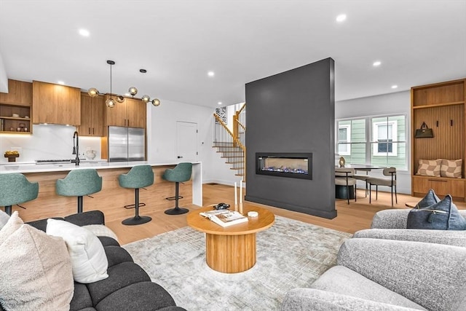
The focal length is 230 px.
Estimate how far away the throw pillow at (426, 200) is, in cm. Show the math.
Opposite edges: (432, 189), (415, 208)
True size ≈ 20.4 cm
Size in pixels = √((432 − 415)² + (208 − 189)²) = 25 px
Distance from the camera = focal length × true size ÷ size in pixels = 230 × 20.4 ÷ 25 = 187.7 cm
